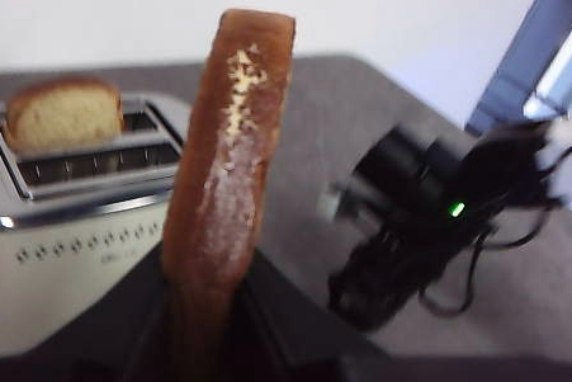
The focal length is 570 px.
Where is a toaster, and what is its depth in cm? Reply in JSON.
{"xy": [34, 235], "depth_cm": 42.0}
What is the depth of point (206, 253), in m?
0.10
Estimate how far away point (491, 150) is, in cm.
48.8
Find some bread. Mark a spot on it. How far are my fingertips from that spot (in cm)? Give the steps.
Where the fingertips would meet: pixel (203, 247), depth ≈ 13.3 cm
Bread: pixel (69, 112), depth ≈ 50.0 cm
Ahead = object depth − fingertip depth = 50.0 − 13.3 = 36.7 cm
Right of the fingertips ≈ -11.7 cm
Down from the fingertips ≈ -4.4 cm
Straight-line distance = √(ahead² + right² + down²) = √(36.7² + (-11.7)² + (-4.4)²) = 38.8 cm
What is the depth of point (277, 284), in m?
0.10
